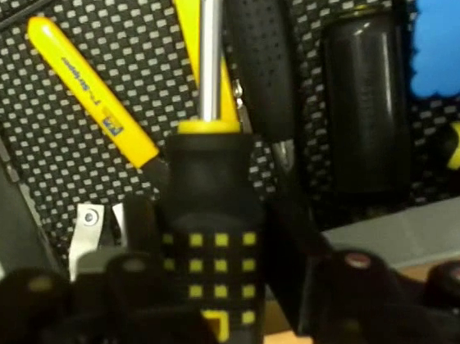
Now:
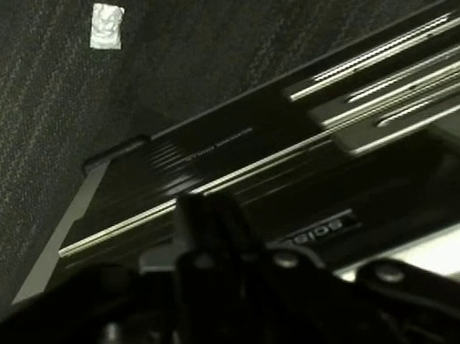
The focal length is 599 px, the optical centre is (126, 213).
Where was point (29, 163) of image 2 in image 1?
hidden
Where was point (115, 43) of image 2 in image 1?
out of view
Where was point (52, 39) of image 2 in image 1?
out of view
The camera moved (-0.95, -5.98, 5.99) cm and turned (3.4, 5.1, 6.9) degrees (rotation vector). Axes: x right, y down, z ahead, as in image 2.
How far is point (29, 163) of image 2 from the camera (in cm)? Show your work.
Match in image 1: hidden, so can't triangulate
Depth ≈ 99.1 cm
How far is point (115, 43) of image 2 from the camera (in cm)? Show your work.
Match in image 1: out of view, so can't triangulate
Depth ≈ 90.7 cm
